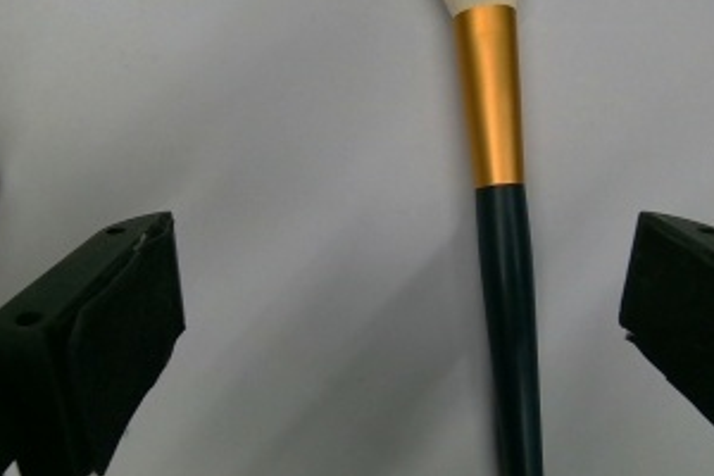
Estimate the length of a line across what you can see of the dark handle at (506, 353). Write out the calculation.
Physical span ~ 1.1 cm
Endpoints: (490, 355), (535, 351)
Span in pixels = sqrt((535 - 490)**2 + (355 - 351)**2) = 45 px
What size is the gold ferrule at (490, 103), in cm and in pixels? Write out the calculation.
Physical span ~ 4.5 cm
Endpoints: (484, 5), (495, 184)
Span in pixels = sqrt((495 - 484)**2 + (184 - 5)**2) = 179 px
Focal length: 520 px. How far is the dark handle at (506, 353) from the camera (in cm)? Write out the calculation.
Distance = focal length * physical span / span in pixels = 520 * 1.1 / 45 = 12.7 cm
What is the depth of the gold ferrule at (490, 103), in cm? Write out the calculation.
Distance = focal length * physical span / span in pixels = 520 * 4.5 / 179 = 13.1 cm
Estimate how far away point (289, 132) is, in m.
0.140
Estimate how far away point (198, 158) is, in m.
0.140
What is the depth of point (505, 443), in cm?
12.8
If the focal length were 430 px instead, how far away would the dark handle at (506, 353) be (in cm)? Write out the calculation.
Distance = focal length * physical span / span in pixels = 430 * 1.1 / 45 = 10.5 cm
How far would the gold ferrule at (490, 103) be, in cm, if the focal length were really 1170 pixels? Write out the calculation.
Distance = focal length * physical span / span in pixels = 1170 * 4.5 / 179 = 29.4 cm
